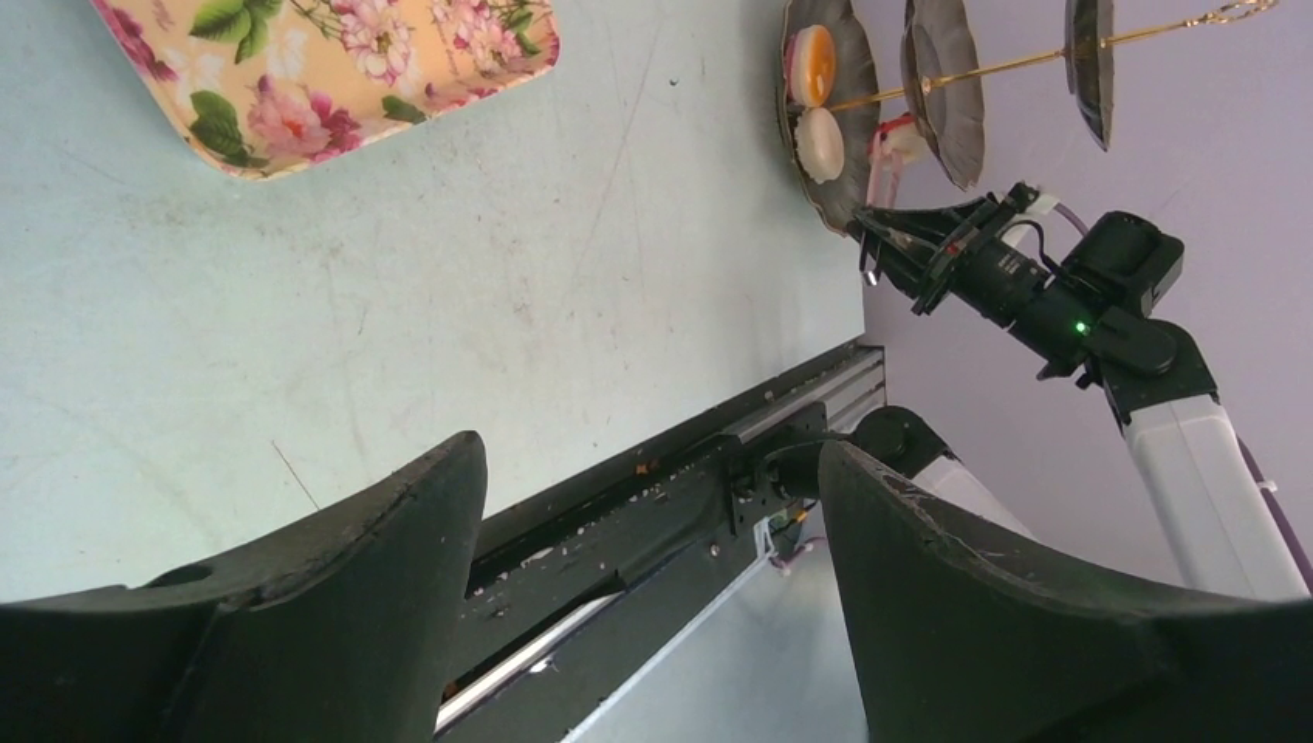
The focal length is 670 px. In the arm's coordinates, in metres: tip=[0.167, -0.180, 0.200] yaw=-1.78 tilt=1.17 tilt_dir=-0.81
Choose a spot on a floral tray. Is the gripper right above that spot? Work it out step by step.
Floral tray: at (288, 81)
Going straight down, the gripper lands at: (265, 410)
Gap right in the image ≈ 0.009 m
Gap up in the image ≈ 0.136 m
Image right, in the arm's axes = (cos(yaw), sin(yaw)) = (cos(-1.78), sin(-1.78)) = (-0.208, -0.978)
Image up, in the arm's axes = (-sin(yaw), cos(yaw)) = (0.978, -0.208)
Move = gap right · image right + gap up · image up = 0.009 · (-0.208, -0.978) + 0.136 · (0.978, -0.208) = (0.131, -0.037) m
Goal = tip + move = (0.167, -0.180) + (0.131, -0.037) = (0.298, -0.217) m
Length of the move = √(0.131² + (-0.037)²) = 0.136 m
Lined up (within 0.02 m)? 0.136 ≥ 0.02, so no
